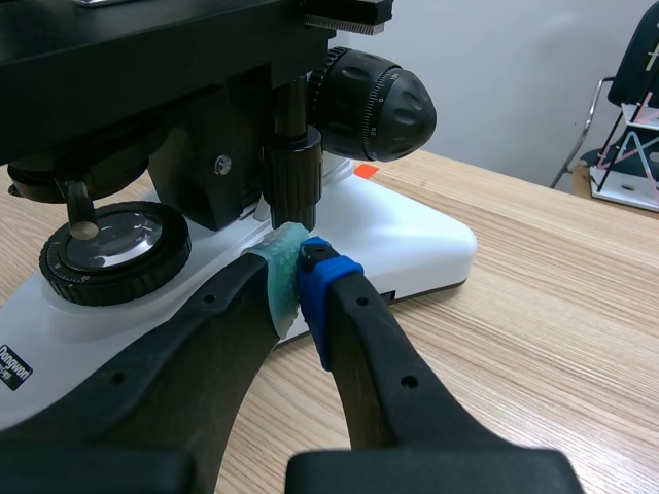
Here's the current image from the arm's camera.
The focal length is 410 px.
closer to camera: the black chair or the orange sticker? The orange sticker
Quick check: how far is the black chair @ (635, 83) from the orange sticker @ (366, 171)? 77.0 centimetres
